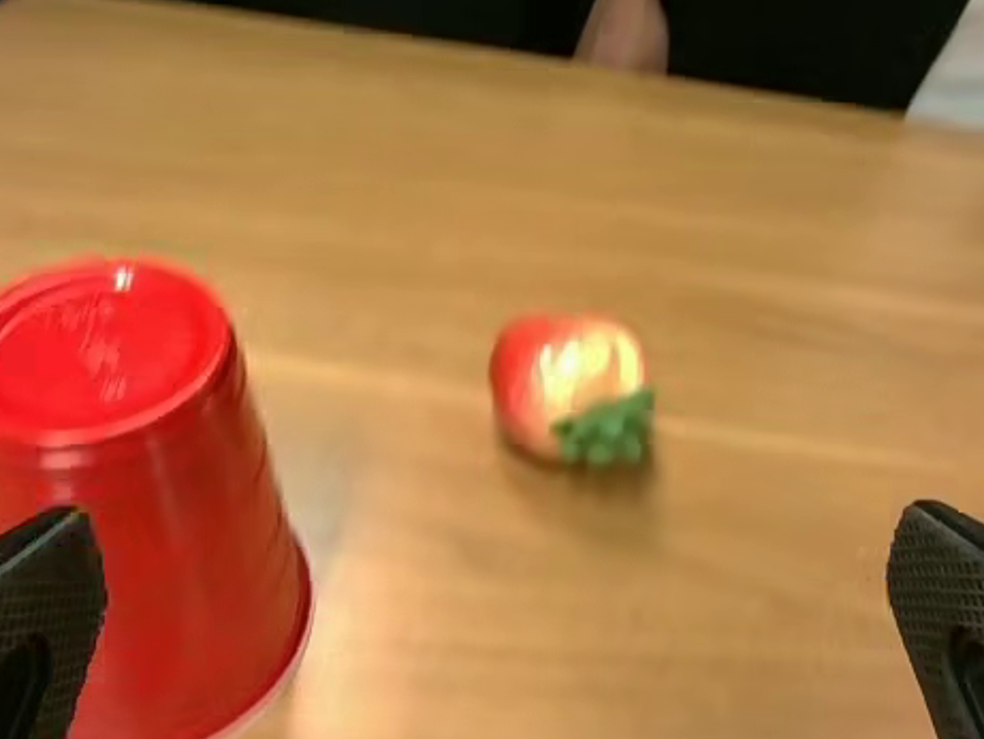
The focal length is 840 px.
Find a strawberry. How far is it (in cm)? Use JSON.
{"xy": [568, 374], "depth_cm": 29.3}
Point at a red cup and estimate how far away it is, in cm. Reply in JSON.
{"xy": [92, 379], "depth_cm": 18.1}
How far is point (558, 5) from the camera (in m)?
0.654
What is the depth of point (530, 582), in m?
0.279
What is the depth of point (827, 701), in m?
0.256
